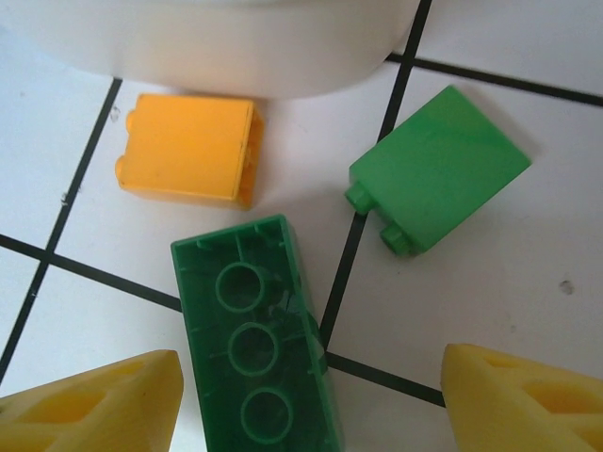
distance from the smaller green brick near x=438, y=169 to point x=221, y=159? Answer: Approx. 6.2 centimeters.
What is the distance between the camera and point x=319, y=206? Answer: Approx. 12.0 centimeters.
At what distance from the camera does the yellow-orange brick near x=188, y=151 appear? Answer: Approx. 11.2 centimeters.
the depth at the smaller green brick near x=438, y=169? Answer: Approx. 10.1 centimeters.
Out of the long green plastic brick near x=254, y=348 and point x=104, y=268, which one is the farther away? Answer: Point x=104, y=268.
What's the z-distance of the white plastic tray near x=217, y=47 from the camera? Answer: Approx. 9.0 centimeters.
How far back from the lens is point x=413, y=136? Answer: Approx. 10.4 centimeters.
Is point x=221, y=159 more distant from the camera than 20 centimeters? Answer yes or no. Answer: No.
